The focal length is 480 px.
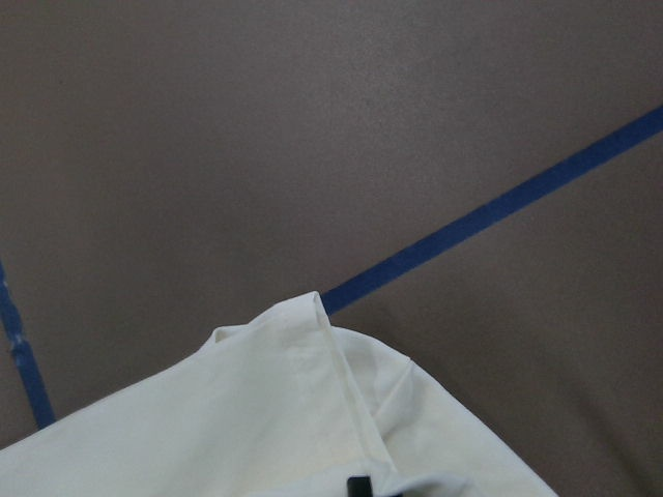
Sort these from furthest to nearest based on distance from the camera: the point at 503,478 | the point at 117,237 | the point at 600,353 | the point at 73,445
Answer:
the point at 117,237 > the point at 73,445 > the point at 600,353 > the point at 503,478

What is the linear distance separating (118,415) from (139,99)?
0.538ft

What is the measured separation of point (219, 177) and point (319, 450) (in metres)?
0.139

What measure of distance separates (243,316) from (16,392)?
0.123 meters

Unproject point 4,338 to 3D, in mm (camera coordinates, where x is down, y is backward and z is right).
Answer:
(47, -245, -169)

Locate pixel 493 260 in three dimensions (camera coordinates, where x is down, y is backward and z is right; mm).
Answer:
(6, -212, 71)

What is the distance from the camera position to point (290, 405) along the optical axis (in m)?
0.202

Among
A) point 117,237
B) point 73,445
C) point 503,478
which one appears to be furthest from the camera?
point 117,237

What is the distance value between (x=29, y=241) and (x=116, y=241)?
5.1 cm

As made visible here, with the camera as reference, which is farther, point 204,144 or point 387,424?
point 204,144

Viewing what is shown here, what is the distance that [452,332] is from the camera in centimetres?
20.9

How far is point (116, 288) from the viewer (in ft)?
0.789

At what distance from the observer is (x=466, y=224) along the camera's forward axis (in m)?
0.218

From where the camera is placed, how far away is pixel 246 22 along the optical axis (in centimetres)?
26.1

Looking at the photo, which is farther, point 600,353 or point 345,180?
point 345,180

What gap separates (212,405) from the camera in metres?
0.211

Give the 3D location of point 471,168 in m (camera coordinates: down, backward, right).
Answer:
(-0.037, -0.223, 0.065)

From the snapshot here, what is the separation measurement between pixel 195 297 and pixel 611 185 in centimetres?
19.8

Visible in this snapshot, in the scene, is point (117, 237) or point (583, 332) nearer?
point (583, 332)

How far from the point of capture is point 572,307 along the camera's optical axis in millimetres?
203

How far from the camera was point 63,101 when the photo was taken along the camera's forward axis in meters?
0.270

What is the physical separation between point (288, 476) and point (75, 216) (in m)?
0.171

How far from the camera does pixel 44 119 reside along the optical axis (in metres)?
0.270
